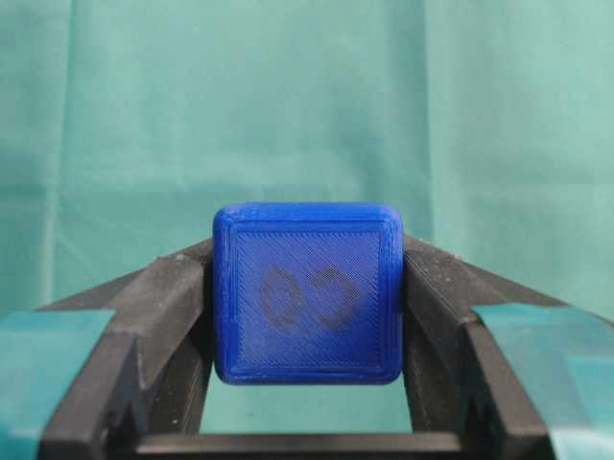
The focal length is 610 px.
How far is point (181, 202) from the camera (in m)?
0.403
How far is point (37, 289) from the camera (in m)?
0.392
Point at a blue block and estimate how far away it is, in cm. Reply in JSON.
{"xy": [308, 273], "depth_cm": 13.6}
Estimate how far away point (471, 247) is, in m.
0.399
